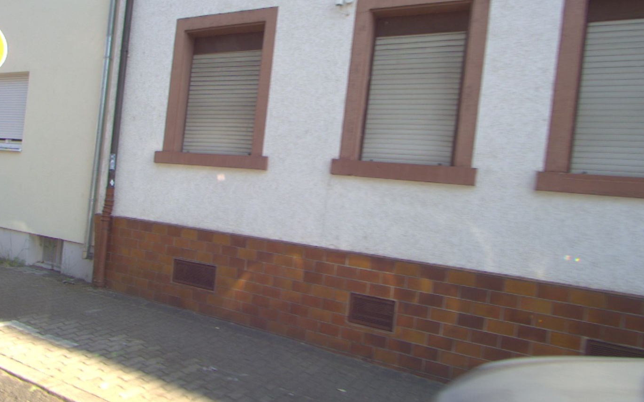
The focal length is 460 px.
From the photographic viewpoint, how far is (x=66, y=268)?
265 inches

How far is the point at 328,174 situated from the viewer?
5.04 m

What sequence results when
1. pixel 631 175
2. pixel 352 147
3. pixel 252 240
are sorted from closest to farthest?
1. pixel 631 175
2. pixel 352 147
3. pixel 252 240

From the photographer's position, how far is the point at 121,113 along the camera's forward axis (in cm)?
624

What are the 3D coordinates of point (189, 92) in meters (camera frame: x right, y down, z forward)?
(-1.76, -1.38, 6.07)

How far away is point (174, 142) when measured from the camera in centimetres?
593

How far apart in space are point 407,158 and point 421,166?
292mm

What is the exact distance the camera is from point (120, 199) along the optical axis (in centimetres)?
622

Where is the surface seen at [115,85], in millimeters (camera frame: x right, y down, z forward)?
(-2937, -1579, 6426)

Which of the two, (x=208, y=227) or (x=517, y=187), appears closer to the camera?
(x=517, y=187)

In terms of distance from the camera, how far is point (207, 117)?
594 cm

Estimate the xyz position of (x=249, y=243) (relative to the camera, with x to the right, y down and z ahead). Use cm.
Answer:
(-84, 47, 526)

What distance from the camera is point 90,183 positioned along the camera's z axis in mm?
6612

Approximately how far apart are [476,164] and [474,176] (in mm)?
141

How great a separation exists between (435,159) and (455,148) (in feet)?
0.71

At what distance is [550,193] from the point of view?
13.8ft

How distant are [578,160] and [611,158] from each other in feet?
0.79

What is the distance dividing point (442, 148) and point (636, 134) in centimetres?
156

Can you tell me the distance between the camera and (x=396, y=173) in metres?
4.67

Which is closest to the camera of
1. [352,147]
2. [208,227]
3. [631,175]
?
[631,175]

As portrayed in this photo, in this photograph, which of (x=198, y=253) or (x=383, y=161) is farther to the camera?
(x=198, y=253)

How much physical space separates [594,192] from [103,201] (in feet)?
18.9
